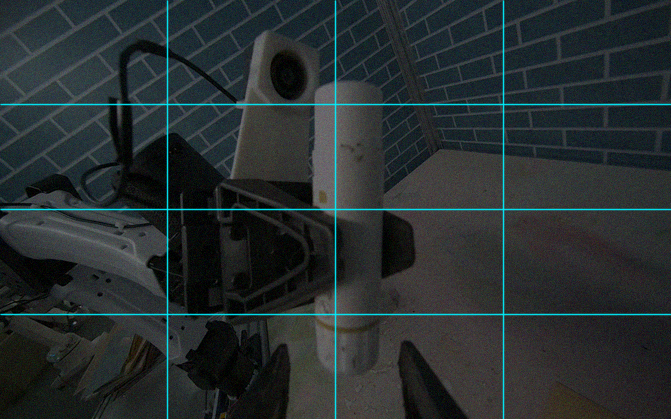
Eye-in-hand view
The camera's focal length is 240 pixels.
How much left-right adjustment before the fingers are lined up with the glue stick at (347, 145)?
0.3 cm to the right.
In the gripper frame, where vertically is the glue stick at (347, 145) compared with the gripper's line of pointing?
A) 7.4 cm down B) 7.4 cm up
B
